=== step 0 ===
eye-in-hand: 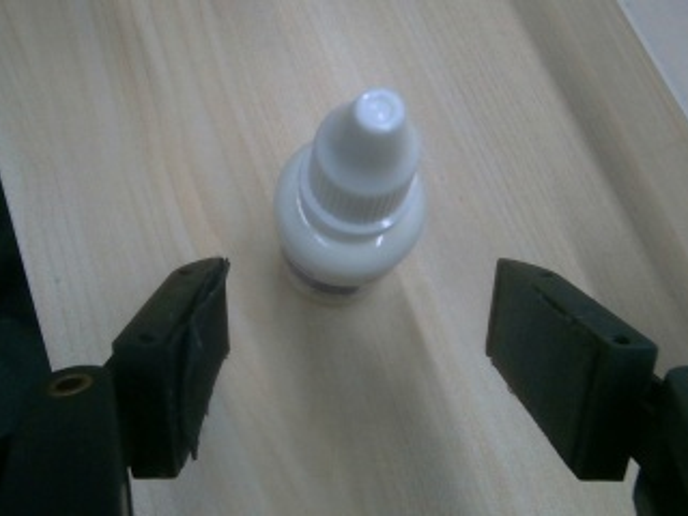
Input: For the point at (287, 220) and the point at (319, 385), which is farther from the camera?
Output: the point at (319, 385)
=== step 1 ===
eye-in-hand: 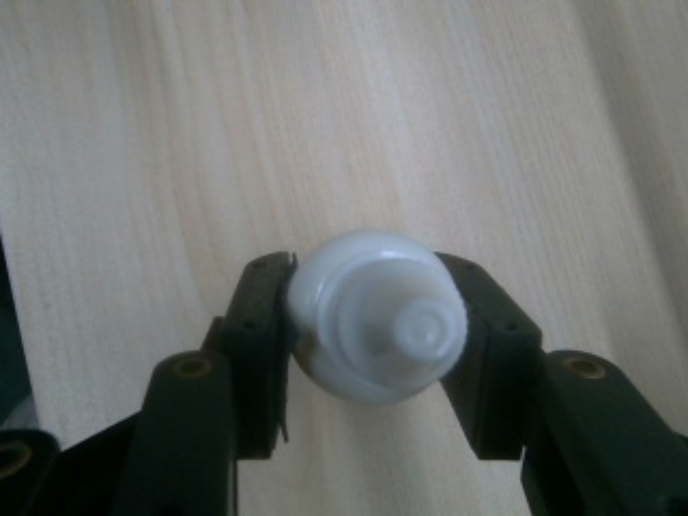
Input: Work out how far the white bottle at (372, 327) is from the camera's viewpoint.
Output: 7.4 centimeters
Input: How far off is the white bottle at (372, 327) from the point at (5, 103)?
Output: 12.6 centimeters
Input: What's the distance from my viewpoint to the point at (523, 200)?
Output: 13.7 centimeters
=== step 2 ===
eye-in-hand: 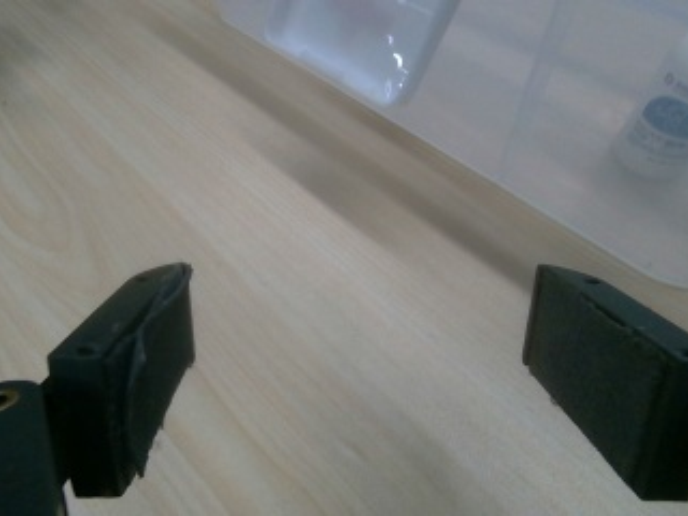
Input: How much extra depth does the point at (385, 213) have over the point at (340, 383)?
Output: 3.5 centimeters
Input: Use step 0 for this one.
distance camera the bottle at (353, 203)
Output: 8.1 centimeters
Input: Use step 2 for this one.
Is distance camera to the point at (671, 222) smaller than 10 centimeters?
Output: no
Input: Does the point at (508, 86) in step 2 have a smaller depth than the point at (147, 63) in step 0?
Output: no
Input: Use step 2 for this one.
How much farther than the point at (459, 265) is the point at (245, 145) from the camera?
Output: 3.7 centimeters
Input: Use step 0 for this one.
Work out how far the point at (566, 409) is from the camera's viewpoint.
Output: 7.6 centimeters
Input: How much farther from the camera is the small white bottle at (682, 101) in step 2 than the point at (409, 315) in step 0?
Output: 3.0 centimeters
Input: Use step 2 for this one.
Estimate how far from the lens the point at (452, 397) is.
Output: 16.2 centimeters
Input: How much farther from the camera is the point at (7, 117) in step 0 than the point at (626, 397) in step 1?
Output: 7.6 centimeters
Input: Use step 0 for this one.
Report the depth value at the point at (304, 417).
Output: 13.2 centimeters
